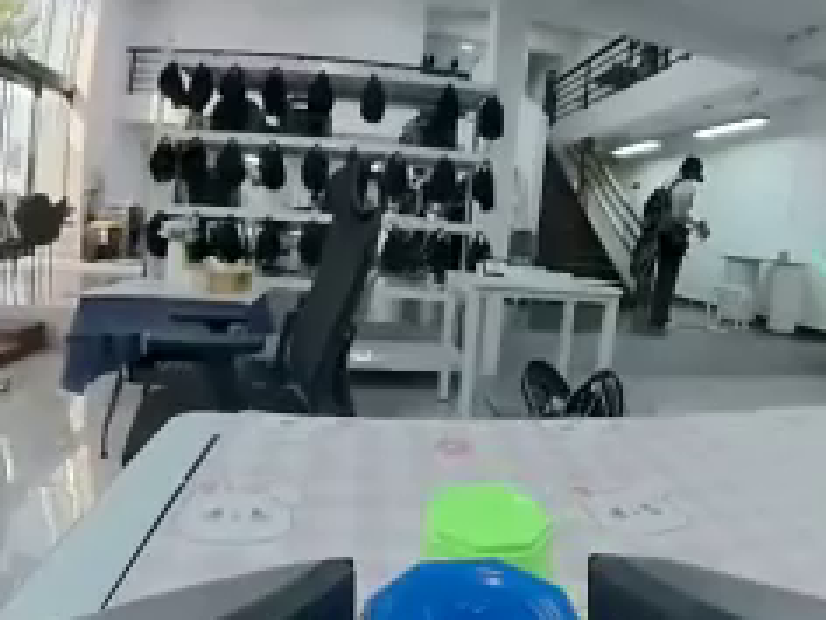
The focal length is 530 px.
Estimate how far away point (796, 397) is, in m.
3.67
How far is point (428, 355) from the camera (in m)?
3.28
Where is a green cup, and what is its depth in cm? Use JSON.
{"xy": [502, 527], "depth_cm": 18.3}
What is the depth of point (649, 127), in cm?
577.7
